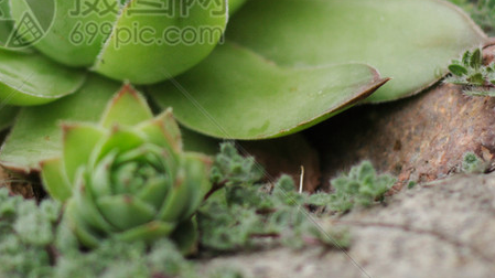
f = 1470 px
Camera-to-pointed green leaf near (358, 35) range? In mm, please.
The pointed green leaf near (358, 35) sits about 179 mm away.
